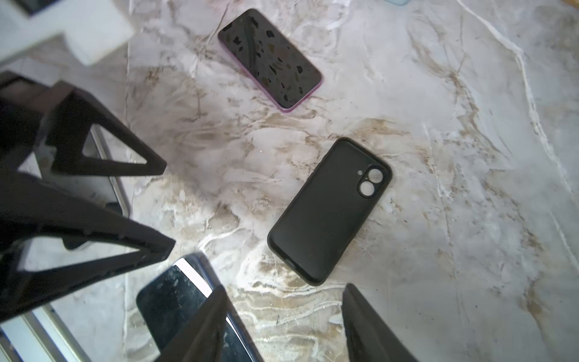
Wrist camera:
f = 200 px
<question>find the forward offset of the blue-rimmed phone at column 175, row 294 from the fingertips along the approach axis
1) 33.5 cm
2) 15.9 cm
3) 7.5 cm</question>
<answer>3</answer>
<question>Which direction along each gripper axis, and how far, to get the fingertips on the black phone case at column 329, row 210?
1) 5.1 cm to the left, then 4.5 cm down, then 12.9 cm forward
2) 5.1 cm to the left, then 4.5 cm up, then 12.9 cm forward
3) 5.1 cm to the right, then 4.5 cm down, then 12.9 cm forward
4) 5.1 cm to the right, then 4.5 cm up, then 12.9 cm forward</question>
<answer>3</answer>
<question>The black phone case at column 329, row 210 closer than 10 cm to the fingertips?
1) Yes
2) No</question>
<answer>2</answer>
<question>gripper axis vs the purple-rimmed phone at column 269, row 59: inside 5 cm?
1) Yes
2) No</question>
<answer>2</answer>
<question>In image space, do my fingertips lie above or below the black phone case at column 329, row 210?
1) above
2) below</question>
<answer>2</answer>
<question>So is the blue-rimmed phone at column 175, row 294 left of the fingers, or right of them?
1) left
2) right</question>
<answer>1</answer>
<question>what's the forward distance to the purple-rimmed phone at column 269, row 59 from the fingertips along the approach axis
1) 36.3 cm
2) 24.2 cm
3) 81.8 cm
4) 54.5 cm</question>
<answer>2</answer>
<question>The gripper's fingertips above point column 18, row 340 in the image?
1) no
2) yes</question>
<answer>2</answer>
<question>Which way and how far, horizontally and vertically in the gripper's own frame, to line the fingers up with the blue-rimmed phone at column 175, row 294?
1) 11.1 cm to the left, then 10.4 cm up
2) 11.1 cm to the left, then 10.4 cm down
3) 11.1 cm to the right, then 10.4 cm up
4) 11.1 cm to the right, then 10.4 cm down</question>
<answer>2</answer>
